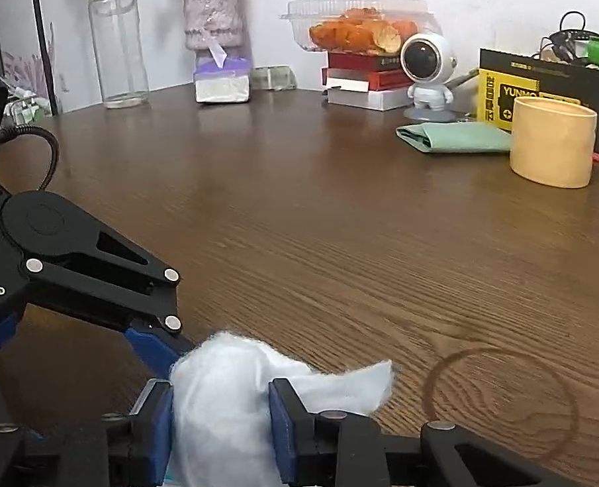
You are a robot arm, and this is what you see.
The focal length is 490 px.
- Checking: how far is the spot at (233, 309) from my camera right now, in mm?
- 269 millimetres.
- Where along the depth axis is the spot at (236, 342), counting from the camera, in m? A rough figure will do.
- 0.15 metres.
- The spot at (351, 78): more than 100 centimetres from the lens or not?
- No.
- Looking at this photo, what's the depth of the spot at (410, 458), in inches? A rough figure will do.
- 4 inches.
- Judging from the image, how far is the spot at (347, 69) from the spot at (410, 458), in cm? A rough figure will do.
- 75 centimetres.
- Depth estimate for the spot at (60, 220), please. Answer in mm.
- 196 millimetres.
